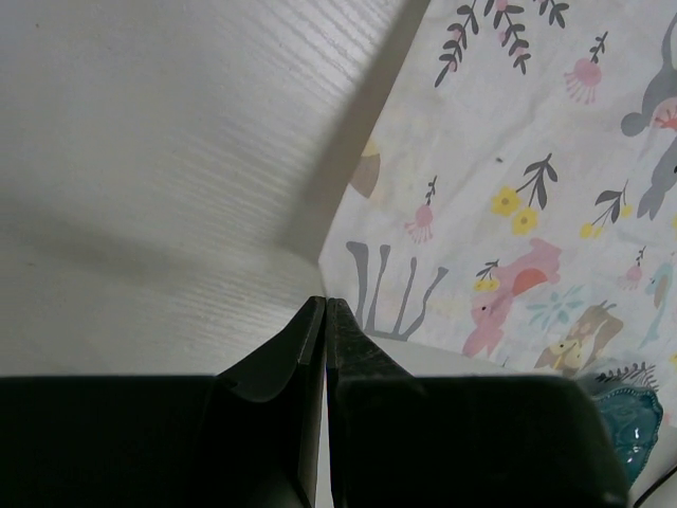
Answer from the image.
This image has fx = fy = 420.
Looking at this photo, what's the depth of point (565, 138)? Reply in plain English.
The camera is separated from point (565, 138) by 0.196 meters.
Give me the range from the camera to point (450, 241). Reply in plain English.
Point (450, 241) is at a depth of 0.195 meters.
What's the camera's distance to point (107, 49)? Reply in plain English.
The camera is separated from point (107, 49) by 0.119 meters.
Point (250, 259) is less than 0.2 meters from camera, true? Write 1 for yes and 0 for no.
1
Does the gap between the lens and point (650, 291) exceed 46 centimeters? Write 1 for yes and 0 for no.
0
